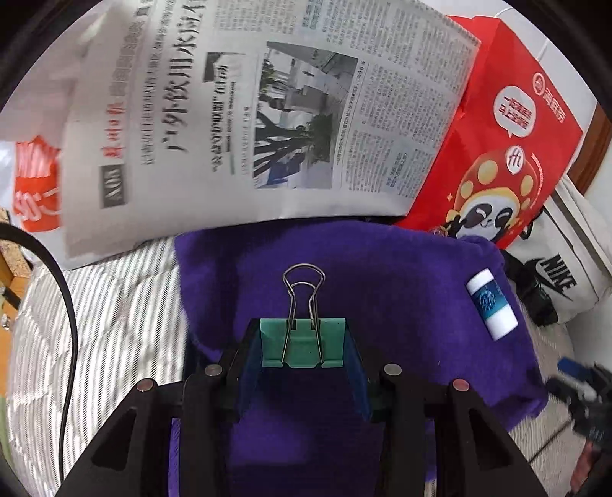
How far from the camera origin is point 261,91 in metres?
0.116

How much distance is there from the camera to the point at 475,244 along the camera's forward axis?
0.747 ft

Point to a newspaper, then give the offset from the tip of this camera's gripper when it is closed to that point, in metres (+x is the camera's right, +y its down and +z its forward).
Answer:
(249,115), offset (-0.032, -0.128, -0.009)

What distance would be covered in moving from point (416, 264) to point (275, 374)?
0.175 metres

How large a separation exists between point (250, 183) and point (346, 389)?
15.4 cm

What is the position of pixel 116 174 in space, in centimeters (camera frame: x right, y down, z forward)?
(-8.3, -4.0, 7.5)

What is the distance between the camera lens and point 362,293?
0.648ft

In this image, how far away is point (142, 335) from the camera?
14.7 cm

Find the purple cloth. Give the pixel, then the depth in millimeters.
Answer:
(383, 275), 212 millimeters

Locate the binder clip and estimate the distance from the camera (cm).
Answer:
(304, 344), 11.1 cm

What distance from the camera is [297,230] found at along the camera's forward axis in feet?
0.629

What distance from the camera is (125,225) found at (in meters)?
0.083

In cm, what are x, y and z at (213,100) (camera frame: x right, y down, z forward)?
(-5.3, -9.8, 10.7)

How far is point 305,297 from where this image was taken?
0.185m

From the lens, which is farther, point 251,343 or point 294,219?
point 294,219

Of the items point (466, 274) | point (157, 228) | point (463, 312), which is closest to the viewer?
point (157, 228)

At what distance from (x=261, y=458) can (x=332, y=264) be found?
0.162 meters

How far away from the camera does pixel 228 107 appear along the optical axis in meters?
0.114

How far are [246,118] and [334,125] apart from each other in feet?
0.201

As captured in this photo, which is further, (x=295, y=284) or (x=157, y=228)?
(x=295, y=284)
